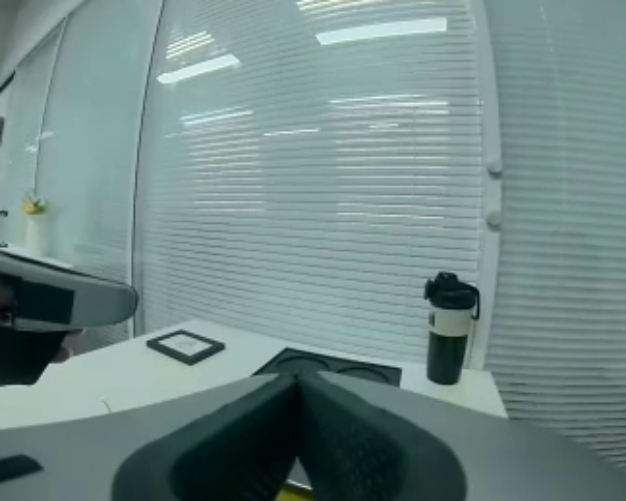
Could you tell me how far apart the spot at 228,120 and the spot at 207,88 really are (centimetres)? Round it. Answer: around 15 cm
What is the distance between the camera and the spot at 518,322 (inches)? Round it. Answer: around 21 in
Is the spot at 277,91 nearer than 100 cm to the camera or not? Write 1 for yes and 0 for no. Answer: 1
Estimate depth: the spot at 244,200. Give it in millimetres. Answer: around 745 mm
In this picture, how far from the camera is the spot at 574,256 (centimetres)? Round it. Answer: around 48 cm
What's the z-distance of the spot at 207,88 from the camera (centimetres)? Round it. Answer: around 77 cm
